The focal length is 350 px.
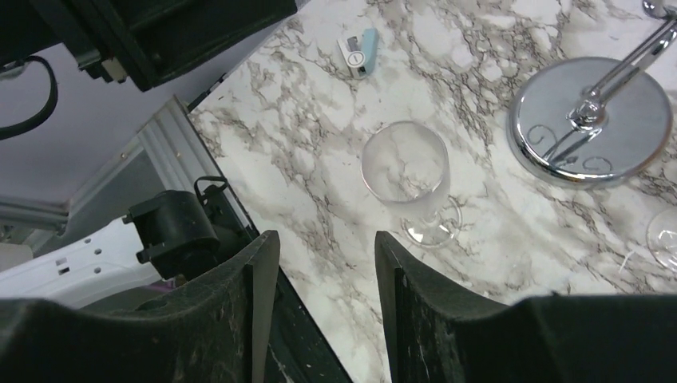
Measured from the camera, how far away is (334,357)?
1.319 feet

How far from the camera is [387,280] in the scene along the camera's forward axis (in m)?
0.107

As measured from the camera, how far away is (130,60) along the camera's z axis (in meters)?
0.142

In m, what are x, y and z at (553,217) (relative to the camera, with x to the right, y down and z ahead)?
(0.224, 0.025, 0.362)

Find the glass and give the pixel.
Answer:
(405, 171)

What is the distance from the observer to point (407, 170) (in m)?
0.214

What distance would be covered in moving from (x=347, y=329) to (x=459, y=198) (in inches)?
7.86

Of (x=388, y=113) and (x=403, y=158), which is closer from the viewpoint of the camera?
(x=403, y=158)

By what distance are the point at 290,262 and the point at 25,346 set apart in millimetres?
421

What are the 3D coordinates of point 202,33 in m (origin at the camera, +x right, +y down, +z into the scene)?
(-0.063, -0.073, 0.157)

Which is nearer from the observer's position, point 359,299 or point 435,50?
point 359,299

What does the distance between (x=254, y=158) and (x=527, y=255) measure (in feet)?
1.213

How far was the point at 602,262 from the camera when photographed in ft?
1.110

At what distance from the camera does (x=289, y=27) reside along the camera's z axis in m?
0.539

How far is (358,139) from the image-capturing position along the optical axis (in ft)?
1.497

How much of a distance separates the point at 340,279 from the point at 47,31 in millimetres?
347

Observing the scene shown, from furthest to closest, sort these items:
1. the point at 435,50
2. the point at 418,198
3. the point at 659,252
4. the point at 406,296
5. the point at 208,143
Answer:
the point at 208,143
the point at 435,50
the point at 659,252
the point at 418,198
the point at 406,296

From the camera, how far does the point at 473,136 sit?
408mm
